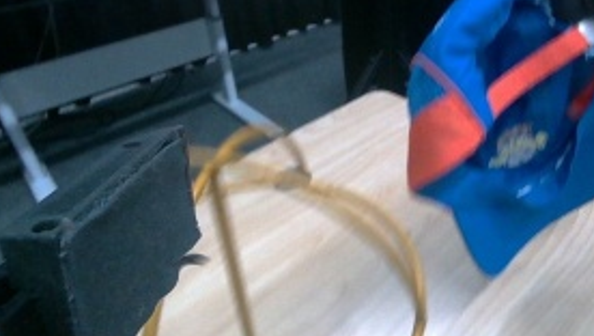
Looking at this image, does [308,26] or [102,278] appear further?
[308,26]

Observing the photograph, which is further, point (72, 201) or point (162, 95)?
point (162, 95)

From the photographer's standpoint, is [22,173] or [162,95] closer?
[22,173]

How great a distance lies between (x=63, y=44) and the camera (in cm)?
181.6

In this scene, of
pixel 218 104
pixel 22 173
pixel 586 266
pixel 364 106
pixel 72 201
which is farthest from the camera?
pixel 218 104

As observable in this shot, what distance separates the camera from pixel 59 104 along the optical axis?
1.689m

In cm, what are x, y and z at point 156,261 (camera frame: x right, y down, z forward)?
(-2.4, 1.6, 8.6)

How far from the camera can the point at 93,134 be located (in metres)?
1.958

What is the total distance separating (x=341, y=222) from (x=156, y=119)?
1.642 meters

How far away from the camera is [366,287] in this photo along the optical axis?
0.439 metres

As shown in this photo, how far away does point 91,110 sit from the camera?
2.129 metres

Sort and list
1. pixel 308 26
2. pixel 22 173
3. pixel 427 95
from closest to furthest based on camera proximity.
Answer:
pixel 427 95 < pixel 22 173 < pixel 308 26

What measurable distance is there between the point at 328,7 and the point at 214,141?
128.1 cm

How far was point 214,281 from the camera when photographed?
0.473 metres

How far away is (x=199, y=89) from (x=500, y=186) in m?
2.033

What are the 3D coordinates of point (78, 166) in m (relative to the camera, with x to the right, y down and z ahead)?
(-0.767, -0.009, 1.779)

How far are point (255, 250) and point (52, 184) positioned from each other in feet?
4.654

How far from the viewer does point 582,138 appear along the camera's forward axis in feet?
0.959

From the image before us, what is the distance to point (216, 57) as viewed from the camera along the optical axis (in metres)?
1.900

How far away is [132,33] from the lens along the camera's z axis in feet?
6.495

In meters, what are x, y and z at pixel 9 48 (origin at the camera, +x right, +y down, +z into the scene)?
(-0.980, -0.417, 1.721)

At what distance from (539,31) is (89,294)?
0.955ft

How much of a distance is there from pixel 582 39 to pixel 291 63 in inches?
85.13
